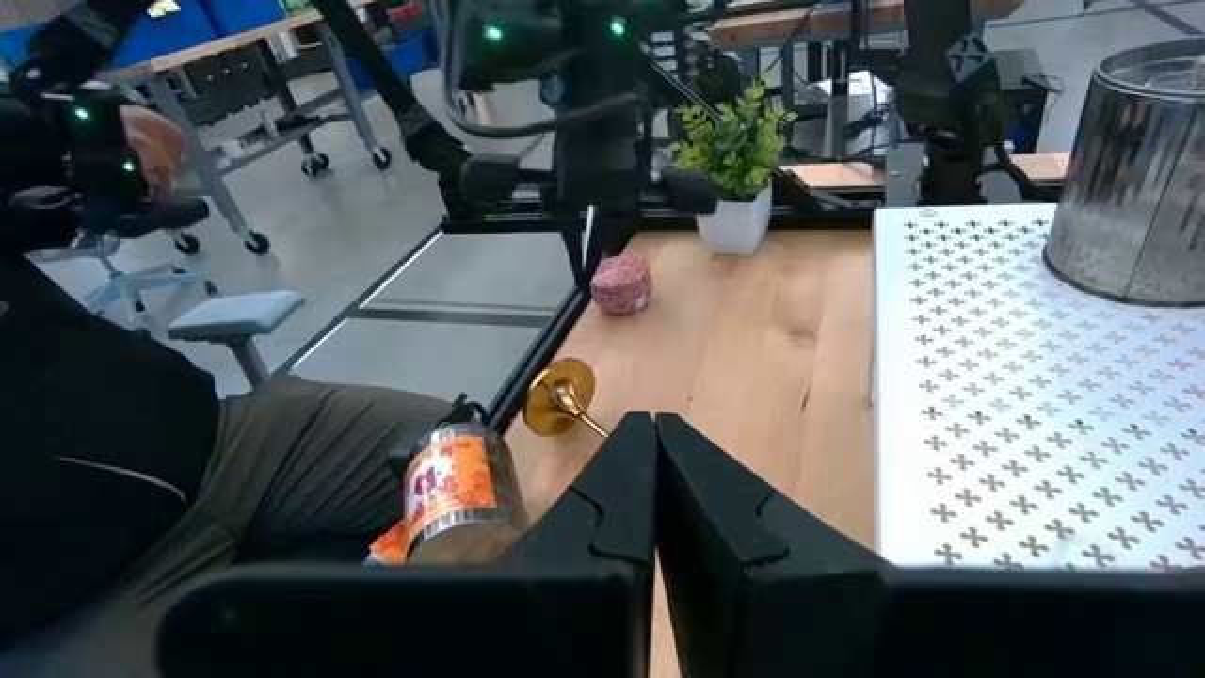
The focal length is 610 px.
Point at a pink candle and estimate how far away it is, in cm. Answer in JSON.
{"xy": [618, 285], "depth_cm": 60.0}
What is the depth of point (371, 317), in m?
2.450
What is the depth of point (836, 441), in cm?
42.9
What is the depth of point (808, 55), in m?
2.979
